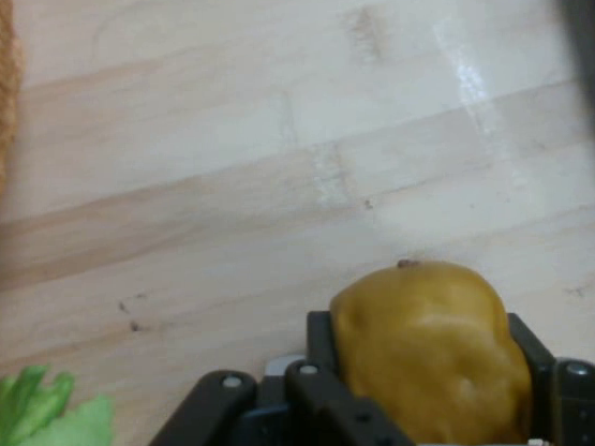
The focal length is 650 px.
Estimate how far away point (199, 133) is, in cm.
24.0
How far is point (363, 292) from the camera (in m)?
0.167
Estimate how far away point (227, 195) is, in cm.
23.7
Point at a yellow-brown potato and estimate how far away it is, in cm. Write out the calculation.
Location: (433, 353)
Edges: (341, 372), (517, 344)
Span in the image = √((517 − 341)² + (372 − 344)²) = 178 px
Real span ≈ 4.2 cm
Depth = focal length × real span ÷ span in the image = 650 × 4.2 ÷ 178 = 15.3 cm
